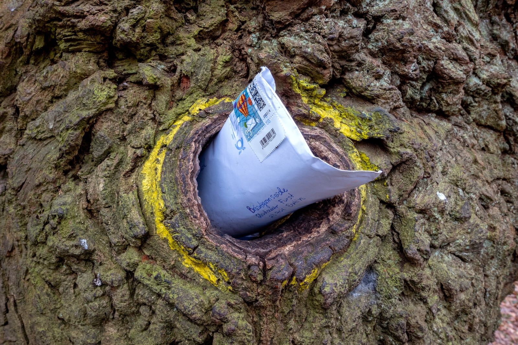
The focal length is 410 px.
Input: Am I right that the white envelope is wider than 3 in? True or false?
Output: true
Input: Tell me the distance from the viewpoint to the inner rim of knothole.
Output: 16.8 in
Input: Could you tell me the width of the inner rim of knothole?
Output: 6.2 in
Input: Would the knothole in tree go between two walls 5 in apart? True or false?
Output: false
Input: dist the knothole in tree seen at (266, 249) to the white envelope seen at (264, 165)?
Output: 3.3 in
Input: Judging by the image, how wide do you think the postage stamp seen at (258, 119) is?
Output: 1.7 in
